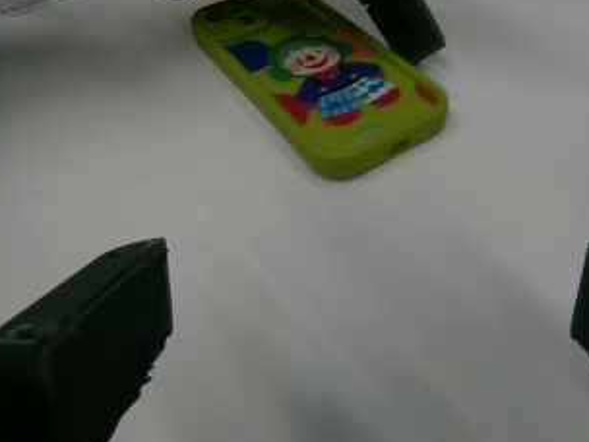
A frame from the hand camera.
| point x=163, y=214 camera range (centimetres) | 18 |
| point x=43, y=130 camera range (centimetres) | 22 |
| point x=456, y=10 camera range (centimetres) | 26 |
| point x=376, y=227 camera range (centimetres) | 17 |
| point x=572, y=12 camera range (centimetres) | 24 |
